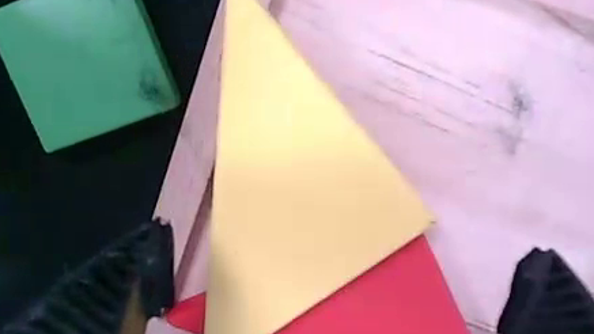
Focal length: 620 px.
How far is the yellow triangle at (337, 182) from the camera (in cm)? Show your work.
Real span ≈ 4.5 cm
Opposite edges: (215, 175), (411, 187)
Span in the image = √((411 − 215)² + (187 − 175)²) = 196 px
Depth = focal length × real span ÷ span in the image = 620 × 4.5 ÷ 196 = 14.2 cm
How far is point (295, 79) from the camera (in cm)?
13.8
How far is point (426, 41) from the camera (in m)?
0.136
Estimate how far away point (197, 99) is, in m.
0.145
